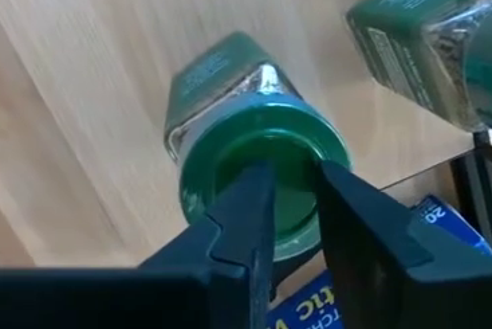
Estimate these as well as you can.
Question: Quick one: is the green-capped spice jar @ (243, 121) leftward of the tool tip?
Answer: Yep

